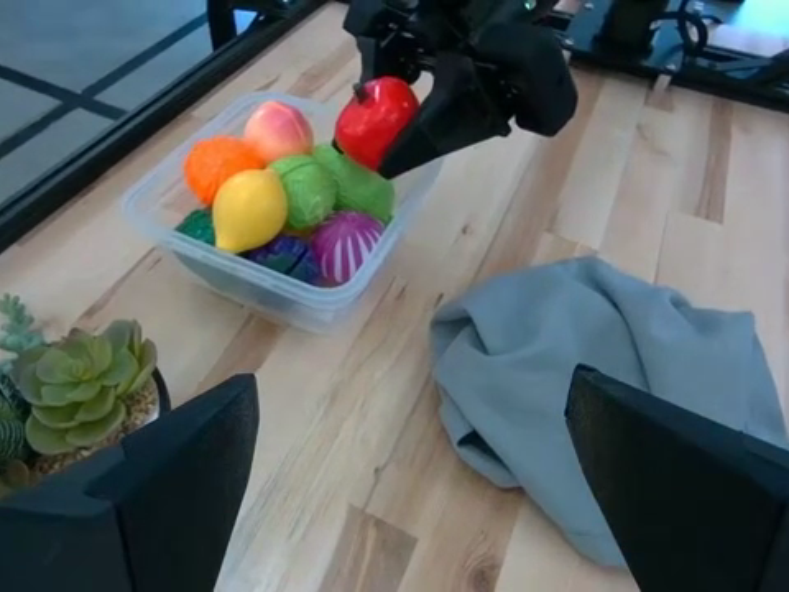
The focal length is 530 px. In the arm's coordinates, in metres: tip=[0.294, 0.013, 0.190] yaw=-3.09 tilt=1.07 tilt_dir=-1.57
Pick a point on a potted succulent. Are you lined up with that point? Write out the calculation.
Potted succulent: pixel (25, 395)
Going straight down, the gripper lands: below the picture
Gap right in the picture ≈ -0.151 m
Gap up in the picture ≈ 0.067 m
Picture right, in the arm's axes = (cos(yaw), sin(yaw)) = (cos(-3.09), sin(-3.09)) = (-0.999, -0.052)
Picture up, in the arm's axes = (-sin(yaw), cos(yaw)) = (0.052, -0.999)
Move = gap right × picture right + gap up × picture up = -0.151 × (-0.999, -0.052) + 0.067 × (0.052, -0.999) = (0.154, -0.059) m
New position = tip + move = (0.294, 0.013) + (0.154, -0.059) = (0.448, -0.046) m
Length of the move = √(0.154² + (-0.059)²) = 0.165 m
Lined up (within 0.02 m)? 0.165 ≥ 0.02, so no
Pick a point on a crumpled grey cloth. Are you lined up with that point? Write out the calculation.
Crumpled grey cloth: pixel (553, 339)
Going straight down, the gripper lands: below the picture
Gap right in the picture ≈ 0.108 m
Gap up in the picture ≈ 0.123 m
Picture right, in the arm's axes = (cos(yaw), sin(yaw)) = (cos(-3.09), sin(-3.09)) = (-0.999, -0.052)
Picture up, in the arm's axes = (-sin(yaw), cos(yaw)) = (0.052, -0.999)
Move = gap right × picture right + gap up × picture up = 0.108 × (-0.999, -0.052) + 0.123 × (0.052, -0.999) = (-0.101, -0.128) m
New position = tip + move = (0.294, 0.013) + (-0.101, -0.128) = (0.193, -0.115) m
Length of the move = √((-0.101)² + (-0.128)²) = 0.163 m
Lined up (within 0.02 m)? 0.163 ≥ 0.02, so no
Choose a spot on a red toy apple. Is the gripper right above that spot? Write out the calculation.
Red toy apple: pixel (377, 120)
Going straight down, the gripper lands: below the picture
Gap right in the picture ≈ 0.006 m
Gap up in the picture ≈ 0.230 m
Picture right, in the arm's axes = (cos(yaw), sin(yaw)) = (cos(-3.09), sin(-3.09)) = (-0.999, -0.052)
Picture up, in the arm's axes = (-sin(yaw), cos(yaw)) = (0.052, -0.999)
Move = gap right × picture right + gap up × picture up = 0.006 × (-0.999, -0.052) + 0.230 × (0.052, -0.999) = (0.006, -0.230) m
New position = tip + move = (0.294, 0.013) + (0.006, -0.230) = (0.300, -0.217) m
Length of the move = √(0.006² + (-0.230)²) = 0.230 m
Lined up (within 0.02 m)? 0.230 ≥ 0.02, so no
